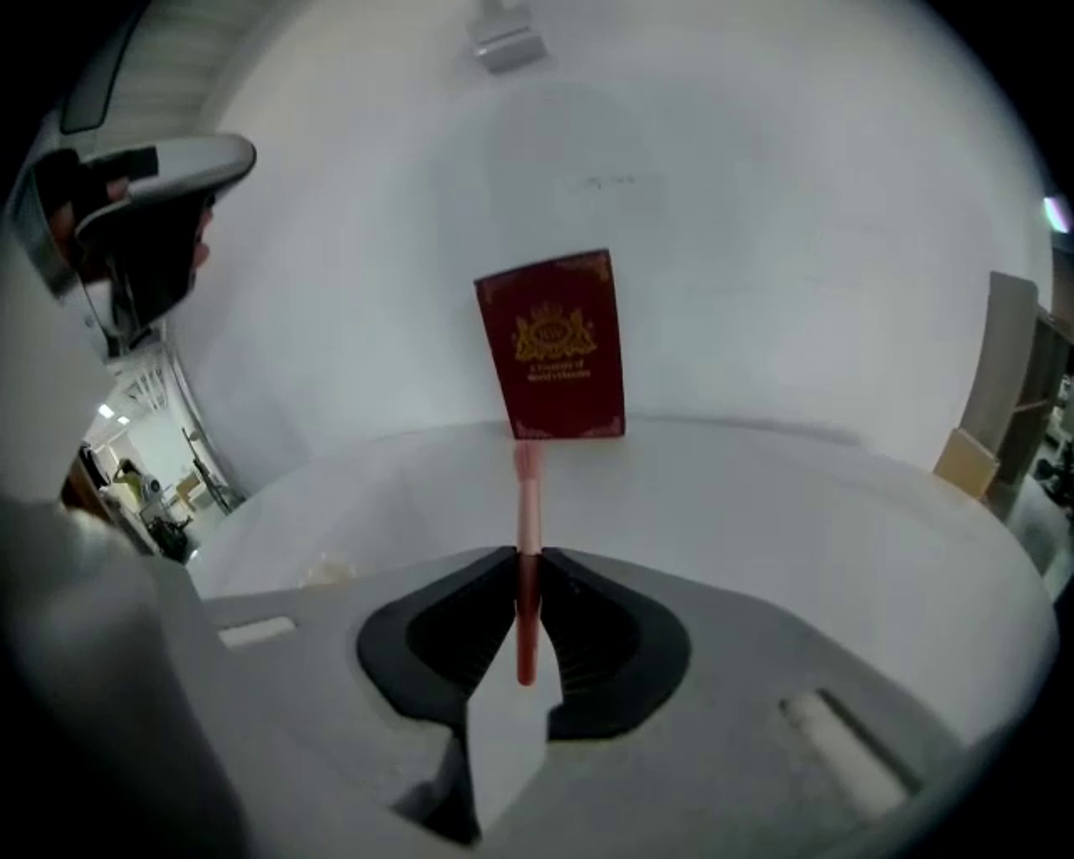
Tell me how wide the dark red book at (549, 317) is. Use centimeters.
Somewhere near 14.3 cm.
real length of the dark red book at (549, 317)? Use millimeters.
203 mm or so.
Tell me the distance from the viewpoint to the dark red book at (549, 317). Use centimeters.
Around 25.8 cm.
